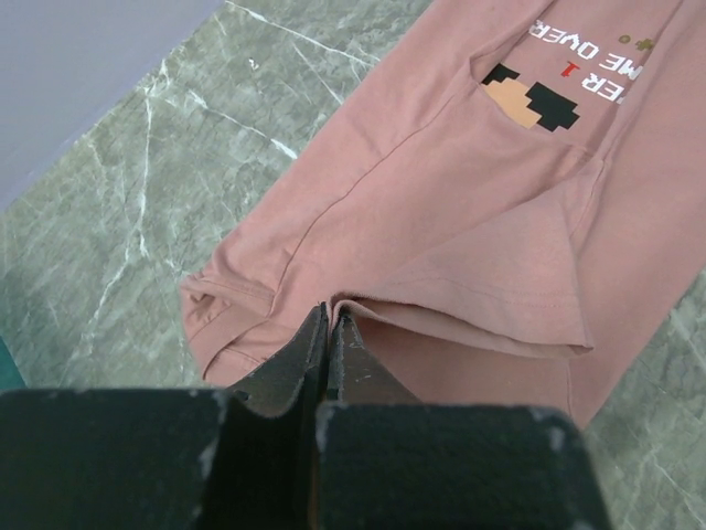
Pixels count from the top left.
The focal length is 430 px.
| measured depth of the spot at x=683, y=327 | 24.8 centimetres |
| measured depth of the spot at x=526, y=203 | 25.7 centimetres |
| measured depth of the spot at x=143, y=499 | 2.9 centimetres |
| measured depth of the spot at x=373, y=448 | 3.1 centimetres |
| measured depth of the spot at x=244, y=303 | 29.5 centimetres |
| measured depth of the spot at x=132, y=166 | 38.8 centimetres |
